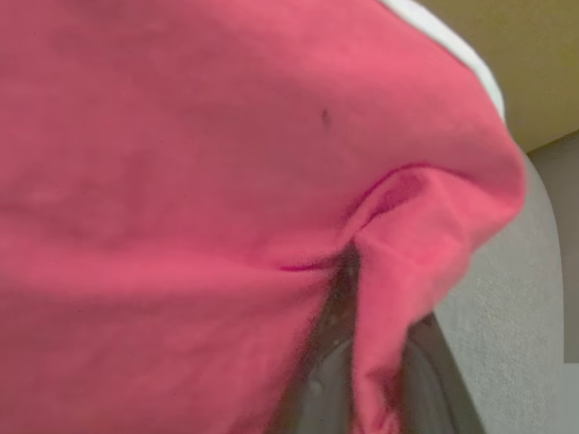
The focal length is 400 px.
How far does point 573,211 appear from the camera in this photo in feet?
1.243

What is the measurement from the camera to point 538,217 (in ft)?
1.094

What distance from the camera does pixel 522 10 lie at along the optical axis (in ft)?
0.992

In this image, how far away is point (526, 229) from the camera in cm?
30.8

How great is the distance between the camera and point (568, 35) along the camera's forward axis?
30.1cm

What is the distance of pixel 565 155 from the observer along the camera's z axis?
0.413 meters

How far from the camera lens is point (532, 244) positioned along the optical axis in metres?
0.306

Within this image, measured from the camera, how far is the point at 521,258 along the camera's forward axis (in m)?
0.285

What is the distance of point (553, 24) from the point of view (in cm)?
29.9
